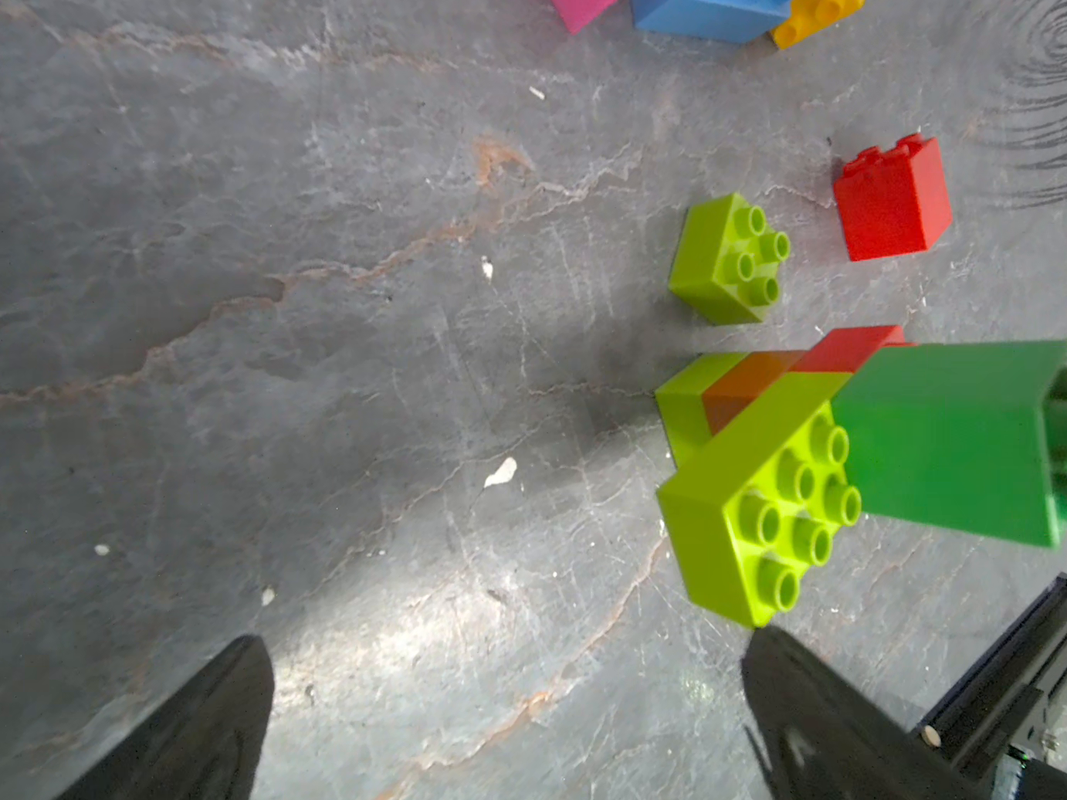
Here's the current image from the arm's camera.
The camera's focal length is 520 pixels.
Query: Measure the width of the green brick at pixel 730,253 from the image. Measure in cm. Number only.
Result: 3.6
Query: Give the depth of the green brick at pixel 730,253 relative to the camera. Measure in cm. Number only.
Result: 17.3
